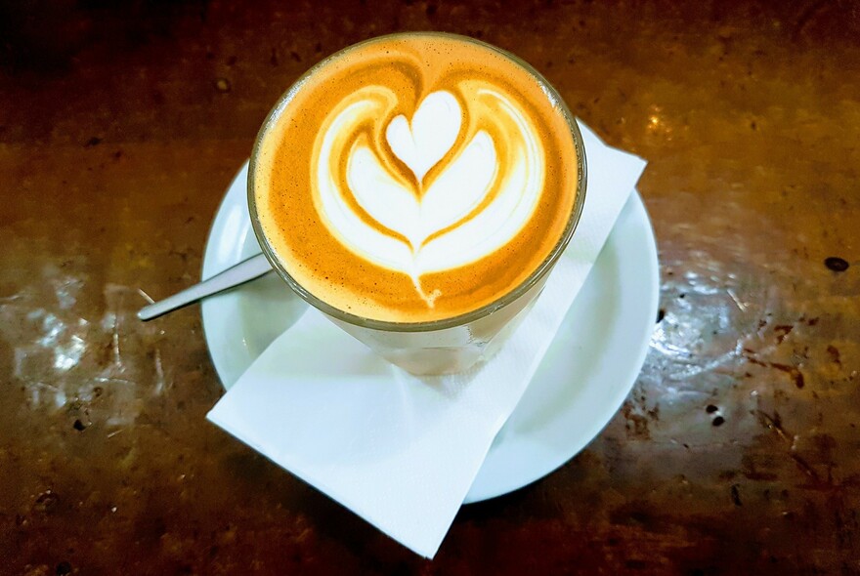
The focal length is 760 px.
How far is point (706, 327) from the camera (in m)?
0.257
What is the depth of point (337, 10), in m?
0.308
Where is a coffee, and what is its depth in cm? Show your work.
Position in the image: (415, 177)
Opposite edges: (254, 203), (577, 150)
Apparent size = sqrt((577 - 254)**2 + (203 - 150)**2) = 327 px
Actual size ~ 8.6 cm
Depth = focal length * actual size / apparent size = 760 * 8.6 / 327 = 20.0 cm
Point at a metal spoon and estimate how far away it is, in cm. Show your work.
Position in the image: (209, 286)
Opposite edges: (138, 317), (268, 262)
Apparent size = sqrt((268 - 138)**2 + (317 - 262)**2) = 141 px
Actual size ~ 4.4 cm
Depth = focal length * actual size / apparent size = 760 * 4.4 / 141 = 23.7 cm
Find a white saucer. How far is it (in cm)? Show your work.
Position in the image: (554, 387)
Opposite edges: (206, 301), (640, 367)
Apparent size = sqrt((640 - 206)**2 + (367 - 301)**2) = 439 px
Actual size ~ 13.5 cm
Depth = focal length * actual size / apparent size = 760 * 13.5 / 439 = 23.4 cm
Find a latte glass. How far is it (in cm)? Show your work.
Position in the image: (451, 331)
Opposite edges: (251, 158), (515, 325)
Apparent size = sqrt((515 - 251)**2 + (325 - 158)**2) = 312 px
Actual size ~ 7.9 cm
Depth = focal length * actual size / apparent size = 760 * 7.9 / 312 = 19.2 cm
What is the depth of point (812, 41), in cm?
29.2
